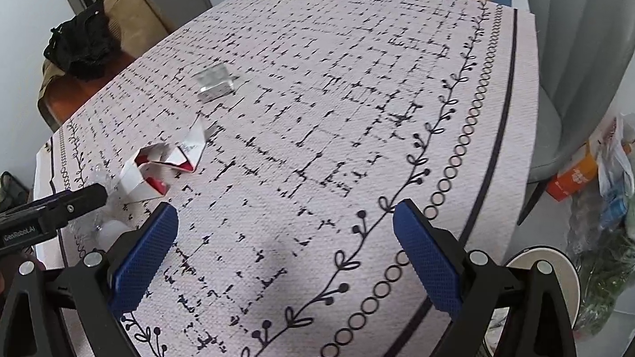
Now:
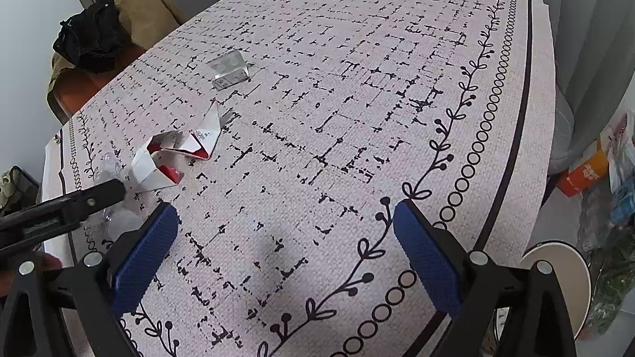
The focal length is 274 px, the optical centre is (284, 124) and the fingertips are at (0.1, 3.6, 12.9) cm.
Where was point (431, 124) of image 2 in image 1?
[409, 138]
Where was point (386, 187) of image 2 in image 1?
[363, 200]
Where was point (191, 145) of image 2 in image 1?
[177, 157]
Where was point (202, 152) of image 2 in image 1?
[188, 164]
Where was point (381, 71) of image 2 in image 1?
[362, 85]
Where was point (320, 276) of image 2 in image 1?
[298, 286]
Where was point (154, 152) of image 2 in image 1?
[142, 164]
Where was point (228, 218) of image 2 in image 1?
[212, 229]
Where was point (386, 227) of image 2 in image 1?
[362, 239]
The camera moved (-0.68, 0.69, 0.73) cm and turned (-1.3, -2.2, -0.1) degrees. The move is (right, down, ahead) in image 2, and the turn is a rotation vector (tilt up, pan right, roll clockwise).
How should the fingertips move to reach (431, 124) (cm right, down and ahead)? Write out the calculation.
In image 1: (409, 138)
Lens distortion: too large to triangulate
Depth by eye ≈ 18.9 cm
Right of the camera ≈ 11.3 cm
Down from the camera ≈ 0.0 cm
Offset = (right, down, depth) - fingertips = (11.3, 0.0, 18.9) - (0.1, 3.6, 12.9) = (11.2, -3.6, 6.0) cm
Would the fingertips close on that exact spot? no
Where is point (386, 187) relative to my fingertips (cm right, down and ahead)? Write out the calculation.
In image 1: (363, 200)
Lens distortion: too large to triangulate
Depth by eye ≈ 16.7 cm
Right of the camera ≈ 6.7 cm
Down from the camera ≈ 4.1 cm
Offset = (right, down, depth) - fingertips = (6.7, 4.1, 16.7) - (0.1, 3.6, 12.9) = (6.6, 0.5, 3.8) cm
Would the fingertips close on that exact spot? no
